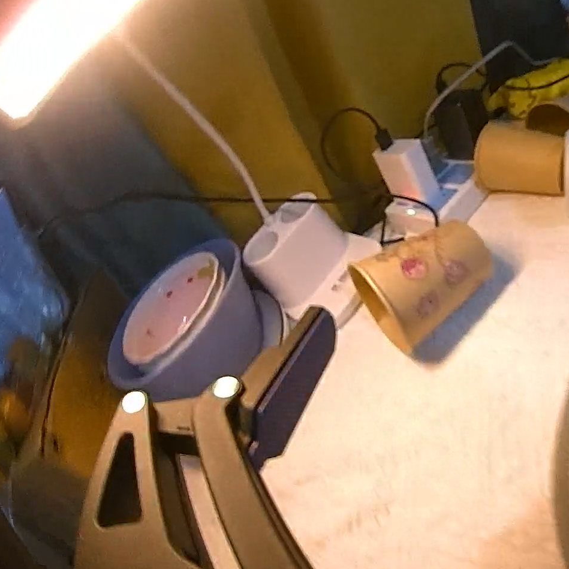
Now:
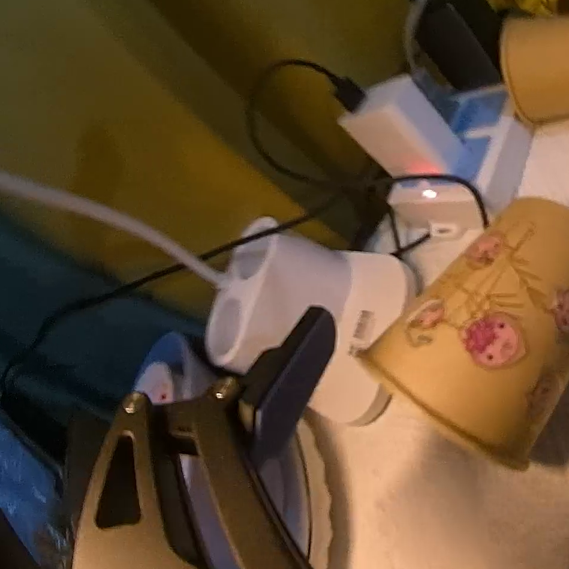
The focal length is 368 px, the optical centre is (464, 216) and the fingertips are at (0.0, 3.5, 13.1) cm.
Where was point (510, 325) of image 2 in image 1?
[423, 264]
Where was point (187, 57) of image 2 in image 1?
[294, 80]
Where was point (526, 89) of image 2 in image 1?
[485, 167]
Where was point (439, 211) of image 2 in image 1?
[413, 224]
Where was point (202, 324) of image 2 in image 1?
[244, 242]
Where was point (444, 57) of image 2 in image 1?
[447, 133]
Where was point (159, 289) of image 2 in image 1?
[223, 210]
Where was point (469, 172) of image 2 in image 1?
[437, 206]
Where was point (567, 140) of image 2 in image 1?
[504, 205]
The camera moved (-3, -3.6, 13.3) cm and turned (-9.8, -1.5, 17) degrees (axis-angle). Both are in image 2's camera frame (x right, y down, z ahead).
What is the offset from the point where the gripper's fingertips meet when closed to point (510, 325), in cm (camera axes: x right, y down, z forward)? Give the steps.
Match in image 1: (423, 264)
Lens distortion: small
With the camera's turn undone = (423, 264) rotated by (9.8, 1.5, -17) degrees = (439, 210)
Parallax in y = 210 - 325 = -115 px
Pixels from centre = 210 - 216 = -6 px
Depth = (focal length · move down - pixels from centre · move ahead) / parallax = (368 · (-3.6) - (-6) · 13.3) / (-115) = (-1324.8 - (-79.8)) / (-115) = -1245 / (-115) = 10.8 cm
Right of the camera = (x - centre x) · depth / focal length = (510 - 464) · 10.8 / 368 = 1.4 cm
Down from the camera = (y - centre y) · depth / focal length = (325 - 216) · 10.8 / 368 = 3.2 cm
From the fingertips = (right, down, depth) - fingertips = (1.4, 3.2, 10.8) - (0.0, 3.5, 13.1) = (1.4, -0.3, -2.3) cm
Between the fingers? yes
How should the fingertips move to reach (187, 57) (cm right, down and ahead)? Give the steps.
Match in image 1: (294, 80)
Lens distortion: too large to triangulate
Depth by eye ≈ 14.9 cm
Right of the camera ≈ -15.7 cm
Down from the camera ≈ -9.0 cm
From the fingertips = (right, down, depth) - fingertips = (-15.7, -9.0, 14.9) - (0.0, 3.5, 13.1) = (-15.7, -12.5, 1.8) cm
Between the fingers? no
